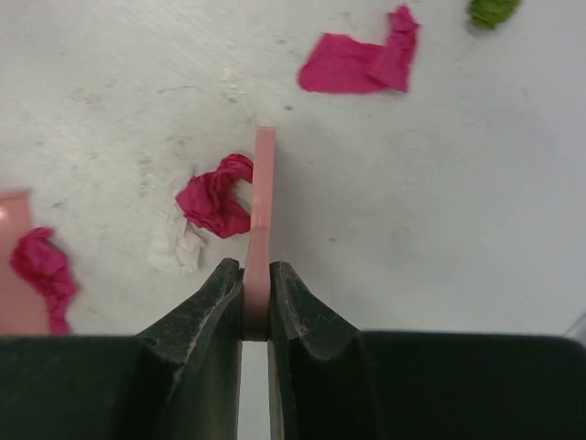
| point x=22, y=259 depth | 0.28 m |
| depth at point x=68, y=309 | 0.30 m |
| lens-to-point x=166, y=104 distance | 0.28 m |
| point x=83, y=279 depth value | 0.30 m |
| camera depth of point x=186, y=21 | 0.26 m |
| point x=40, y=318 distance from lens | 0.30 m |
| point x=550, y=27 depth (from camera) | 0.30 m |
